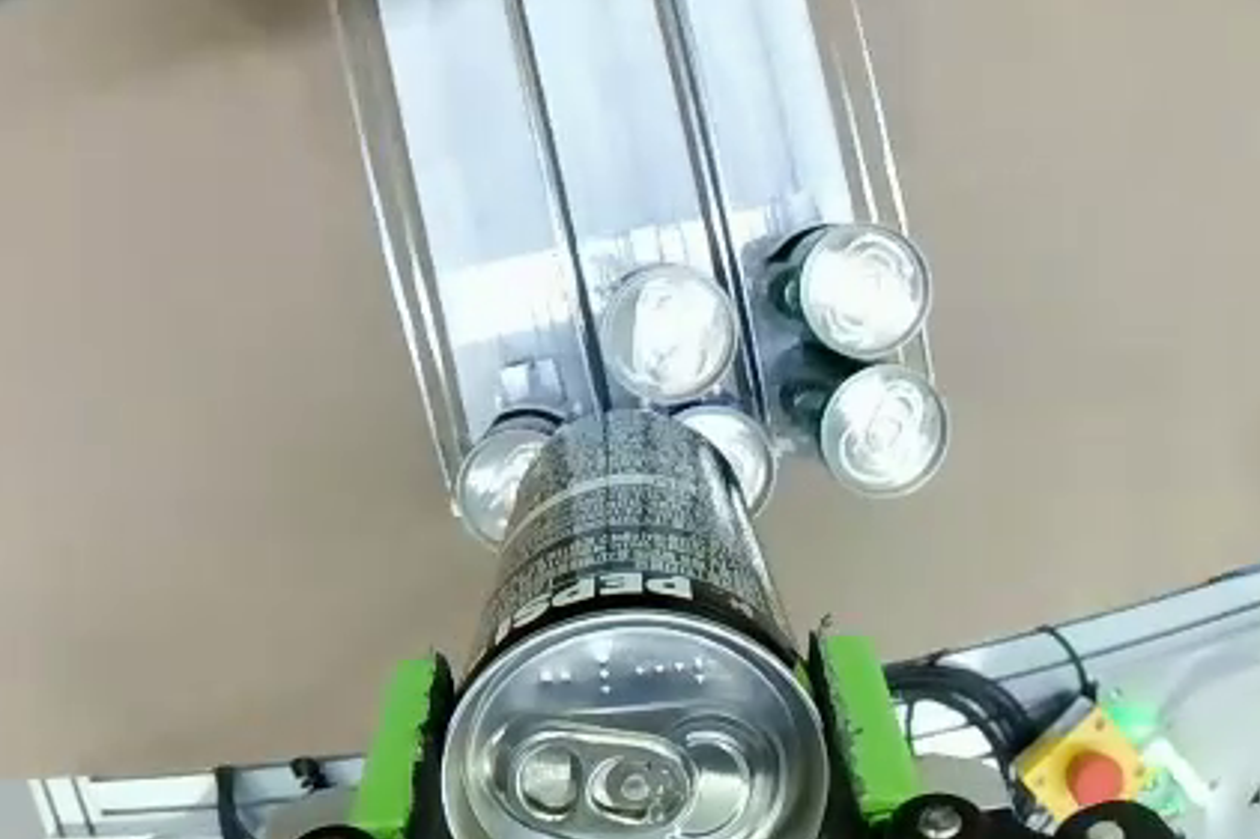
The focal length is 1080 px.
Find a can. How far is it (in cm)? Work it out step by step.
Location: (855, 279)
Edges: (799, 239), (914, 330)
Size in pixels = sqrt((914 - 799)**2 + (330 - 239)**2) = 147 px
Real size ~ 5.7 cm
Depth = focal length * real size / size in pixels = 1080 * 5.7 / 147 = 41.9 cm
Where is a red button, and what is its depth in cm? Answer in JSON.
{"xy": [1085, 771], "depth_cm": 62.4}
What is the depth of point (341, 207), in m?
0.544
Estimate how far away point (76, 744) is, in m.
0.602
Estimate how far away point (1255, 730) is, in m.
0.613
